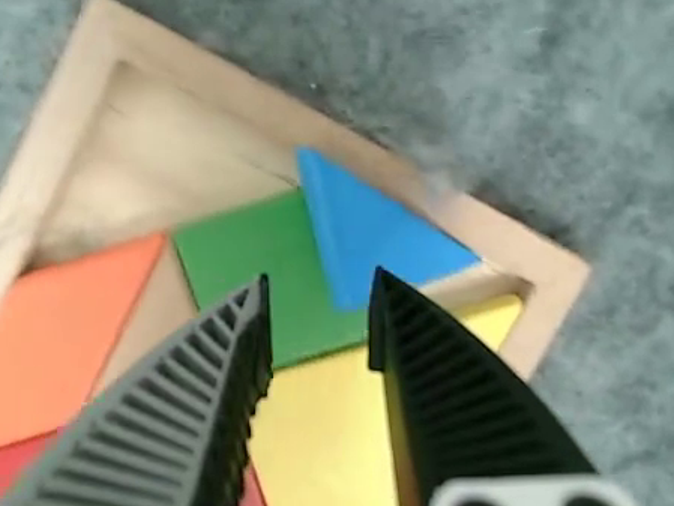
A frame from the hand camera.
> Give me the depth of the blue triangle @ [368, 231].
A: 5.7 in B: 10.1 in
A
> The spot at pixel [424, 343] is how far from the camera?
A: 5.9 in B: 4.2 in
B
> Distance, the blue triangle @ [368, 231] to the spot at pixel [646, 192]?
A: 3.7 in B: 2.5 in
B
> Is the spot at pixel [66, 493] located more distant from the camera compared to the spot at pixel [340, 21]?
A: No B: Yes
A
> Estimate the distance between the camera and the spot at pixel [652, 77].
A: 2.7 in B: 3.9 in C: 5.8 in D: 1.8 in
C
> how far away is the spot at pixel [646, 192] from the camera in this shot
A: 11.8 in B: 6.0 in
B
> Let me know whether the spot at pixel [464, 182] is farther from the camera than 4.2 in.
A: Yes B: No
A
